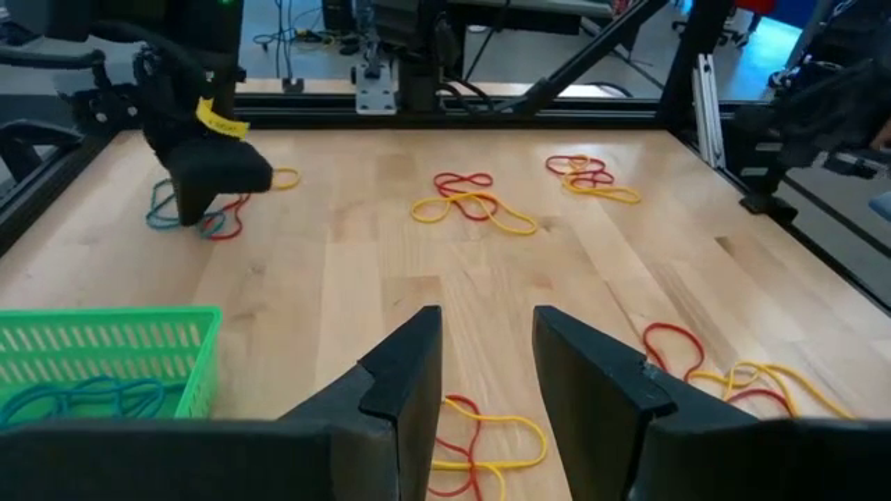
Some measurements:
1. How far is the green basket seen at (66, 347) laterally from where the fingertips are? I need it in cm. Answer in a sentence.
The horizontal offset in the image from the tool tip to the green basket seen at (66, 347) is 23.2 cm to the left.
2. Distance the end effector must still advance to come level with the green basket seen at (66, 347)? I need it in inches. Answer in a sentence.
To be level with the green basket seen at (66, 347), the gripper must still advance 5.0 in.
